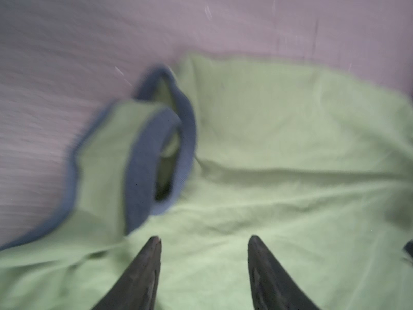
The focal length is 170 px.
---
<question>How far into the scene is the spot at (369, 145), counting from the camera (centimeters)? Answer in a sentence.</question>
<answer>The z-distance from the camera to the spot at (369, 145) is 24.6 cm.</answer>
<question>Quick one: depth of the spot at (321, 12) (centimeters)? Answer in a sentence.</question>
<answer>The spot at (321, 12) appears at a camera distance of 21.6 cm.</answer>
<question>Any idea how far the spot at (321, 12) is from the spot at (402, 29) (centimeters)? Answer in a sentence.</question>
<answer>A string stretched from the spot at (321, 12) to the spot at (402, 29) would measure 14.0 cm.</answer>
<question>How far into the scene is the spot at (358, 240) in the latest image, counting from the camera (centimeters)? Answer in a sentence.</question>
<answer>The camera is separated from the spot at (358, 240) in the latest image by 25.3 cm.</answer>
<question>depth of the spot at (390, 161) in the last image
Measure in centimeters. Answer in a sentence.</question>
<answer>Measured from the camera, the spot at (390, 161) in the last image is 25.8 cm away.</answer>
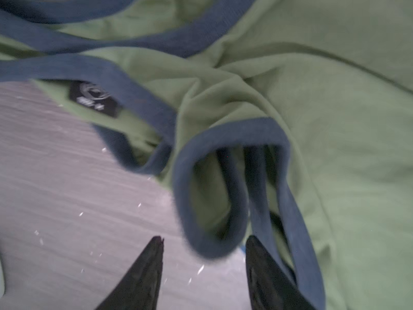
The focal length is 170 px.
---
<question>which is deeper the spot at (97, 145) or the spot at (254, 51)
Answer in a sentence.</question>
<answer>For the spot at (97, 145) versus the spot at (254, 51), the deeper object is the spot at (97, 145).</answer>
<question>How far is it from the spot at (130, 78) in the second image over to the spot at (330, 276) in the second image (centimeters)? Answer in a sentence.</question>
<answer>A straight line from the spot at (130, 78) in the second image to the spot at (330, 276) in the second image would be 20.0 cm long.</answer>
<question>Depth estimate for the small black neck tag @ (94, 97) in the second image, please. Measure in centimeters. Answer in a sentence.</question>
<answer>Seen from the camera, the small black neck tag @ (94, 97) in the second image lies at a depth of 11.7 cm.</answer>
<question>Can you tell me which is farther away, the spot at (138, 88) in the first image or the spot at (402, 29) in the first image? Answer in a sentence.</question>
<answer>Of the pair the spot at (138, 88) in the first image and the spot at (402, 29) in the first image, the one farther out is the spot at (402, 29) in the first image.</answer>
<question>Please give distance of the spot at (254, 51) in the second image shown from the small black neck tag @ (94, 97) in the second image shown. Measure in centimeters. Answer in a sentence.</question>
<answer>As the crow flies, the spot at (254, 51) in the second image shown to the small black neck tag @ (94, 97) in the second image shown is 11.5 cm.</answer>
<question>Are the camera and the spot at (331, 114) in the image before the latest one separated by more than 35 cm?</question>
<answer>no</answer>
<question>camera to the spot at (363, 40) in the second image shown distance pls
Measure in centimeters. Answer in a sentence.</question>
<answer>The range from the camera to the spot at (363, 40) in the second image shown is 11.0 cm.</answer>
